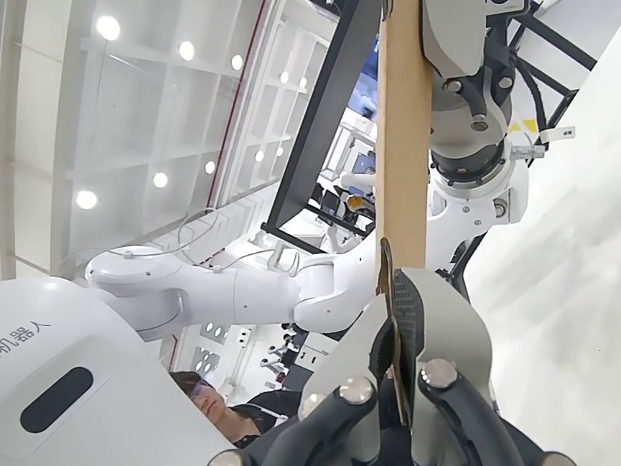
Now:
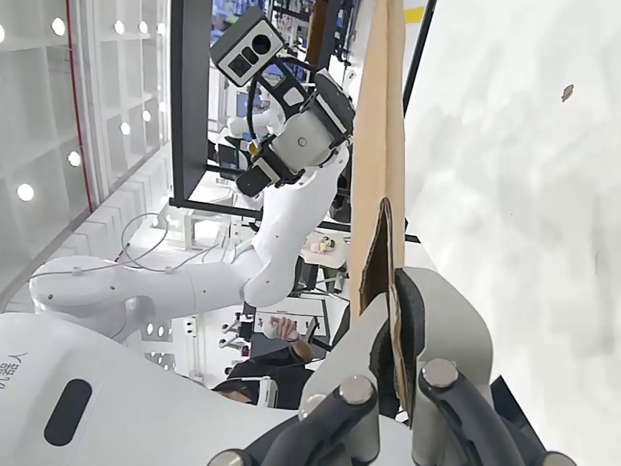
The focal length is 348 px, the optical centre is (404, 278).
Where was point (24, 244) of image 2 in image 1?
[141, 222]
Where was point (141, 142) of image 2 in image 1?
[267, 171]
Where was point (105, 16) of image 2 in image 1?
[276, 65]
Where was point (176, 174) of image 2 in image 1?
[277, 201]
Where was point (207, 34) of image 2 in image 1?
[345, 93]
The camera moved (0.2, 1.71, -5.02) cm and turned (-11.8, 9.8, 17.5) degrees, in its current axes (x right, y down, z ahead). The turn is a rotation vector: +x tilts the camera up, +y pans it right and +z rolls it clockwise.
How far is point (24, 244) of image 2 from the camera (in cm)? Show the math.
Match in image 1: (141, 222)
Lens distortion: too large to triangulate
Depth: about 357.8 cm
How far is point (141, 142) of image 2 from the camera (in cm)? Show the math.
Match in image 1: (267, 171)
Lens distortion: too large to triangulate
Depth: about 489.6 cm
